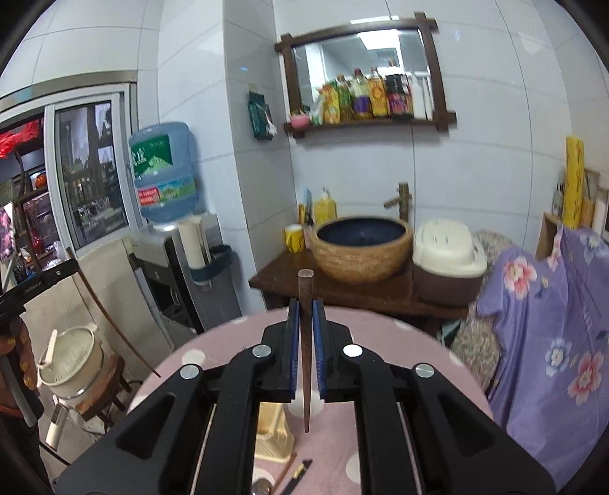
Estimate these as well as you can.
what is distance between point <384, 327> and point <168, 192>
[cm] 83.9
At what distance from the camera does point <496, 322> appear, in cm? 48.3
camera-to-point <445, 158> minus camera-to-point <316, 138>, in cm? -21.6
